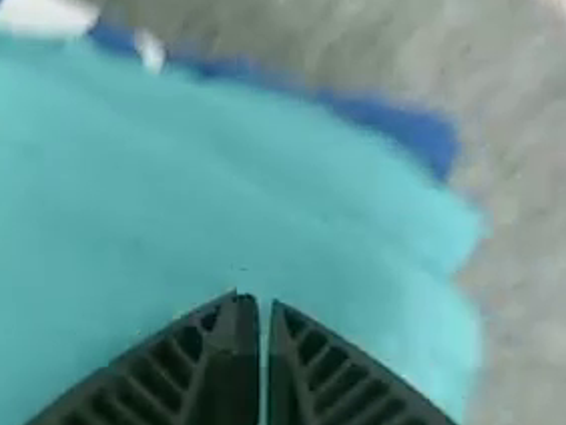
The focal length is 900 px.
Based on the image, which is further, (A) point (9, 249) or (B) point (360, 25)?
(B) point (360, 25)

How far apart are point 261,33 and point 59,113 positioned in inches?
3.32

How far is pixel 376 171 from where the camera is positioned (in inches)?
5.85

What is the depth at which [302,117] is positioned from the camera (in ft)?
0.48

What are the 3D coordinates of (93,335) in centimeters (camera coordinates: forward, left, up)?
(14.0, 2.9, -1.9)

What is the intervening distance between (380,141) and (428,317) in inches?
1.22

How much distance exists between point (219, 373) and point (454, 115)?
0.13 metres

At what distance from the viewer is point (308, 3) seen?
8.56 inches

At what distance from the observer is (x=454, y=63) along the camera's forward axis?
0.23 m

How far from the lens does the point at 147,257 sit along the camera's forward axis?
0.465 ft

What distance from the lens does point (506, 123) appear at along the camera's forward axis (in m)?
0.23

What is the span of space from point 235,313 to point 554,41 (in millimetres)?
151

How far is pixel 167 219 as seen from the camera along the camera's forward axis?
0.14m

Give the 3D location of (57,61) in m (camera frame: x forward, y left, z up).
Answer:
(0.140, 0.035, 0.023)

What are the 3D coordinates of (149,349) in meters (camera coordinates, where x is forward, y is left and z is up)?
(0.117, 0.017, -0.017)

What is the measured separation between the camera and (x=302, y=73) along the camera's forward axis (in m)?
0.21

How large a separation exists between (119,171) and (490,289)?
0.12m

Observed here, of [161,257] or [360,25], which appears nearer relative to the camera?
[161,257]

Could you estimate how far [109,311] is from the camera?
141 millimetres

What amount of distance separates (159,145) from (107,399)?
0.149 feet

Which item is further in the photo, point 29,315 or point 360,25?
point 360,25
